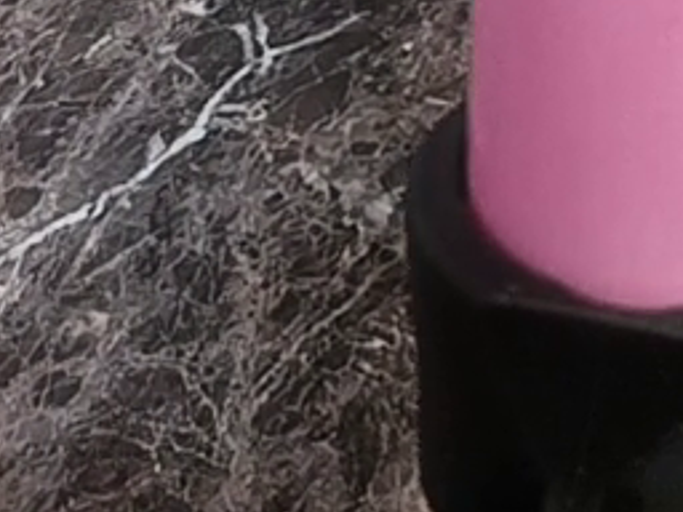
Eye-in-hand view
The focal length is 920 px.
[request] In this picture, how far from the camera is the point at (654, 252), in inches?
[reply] 2.4 in
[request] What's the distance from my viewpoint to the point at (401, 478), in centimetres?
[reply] 28.1 cm
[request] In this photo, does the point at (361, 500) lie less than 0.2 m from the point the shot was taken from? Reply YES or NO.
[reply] NO
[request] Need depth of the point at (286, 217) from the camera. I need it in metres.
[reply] 0.334 m
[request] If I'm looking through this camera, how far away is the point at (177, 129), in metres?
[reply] 0.361 m
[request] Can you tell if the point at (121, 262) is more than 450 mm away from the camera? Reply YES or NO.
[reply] NO
